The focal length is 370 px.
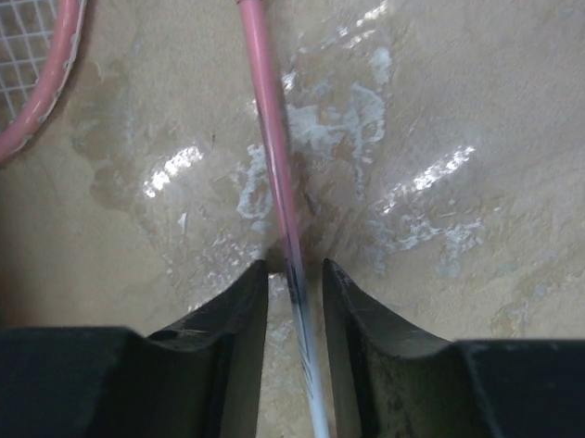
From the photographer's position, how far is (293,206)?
0.451ft

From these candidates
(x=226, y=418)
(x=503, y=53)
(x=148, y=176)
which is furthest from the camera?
(x=148, y=176)

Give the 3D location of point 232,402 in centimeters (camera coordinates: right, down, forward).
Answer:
(-1.1, 3.4, 6.7)

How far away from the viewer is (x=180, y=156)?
5.54 inches

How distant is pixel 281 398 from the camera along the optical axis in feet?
0.580

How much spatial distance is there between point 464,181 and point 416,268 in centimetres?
3.9

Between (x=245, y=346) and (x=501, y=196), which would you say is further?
(x=501, y=196)

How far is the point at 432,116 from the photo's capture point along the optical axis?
127 millimetres

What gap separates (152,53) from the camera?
129 mm

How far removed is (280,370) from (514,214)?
0.122 metres

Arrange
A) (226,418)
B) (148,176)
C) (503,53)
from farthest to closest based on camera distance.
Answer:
(148,176)
(503,53)
(226,418)

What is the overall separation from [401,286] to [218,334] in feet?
0.322

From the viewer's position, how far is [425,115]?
127 mm

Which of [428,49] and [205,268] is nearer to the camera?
[428,49]

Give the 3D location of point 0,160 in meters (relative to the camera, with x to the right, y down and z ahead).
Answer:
(-0.116, -0.023, 0.145)

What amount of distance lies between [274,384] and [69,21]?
16.9 centimetres

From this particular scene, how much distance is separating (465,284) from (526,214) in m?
0.036

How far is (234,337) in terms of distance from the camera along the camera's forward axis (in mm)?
72

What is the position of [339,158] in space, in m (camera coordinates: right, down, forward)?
(0.017, -0.022, 0.135)

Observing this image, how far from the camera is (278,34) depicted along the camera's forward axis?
0.122 m

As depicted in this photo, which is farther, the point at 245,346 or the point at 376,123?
the point at 376,123

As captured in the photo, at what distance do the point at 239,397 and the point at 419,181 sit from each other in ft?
0.322

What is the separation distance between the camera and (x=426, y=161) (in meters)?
0.132
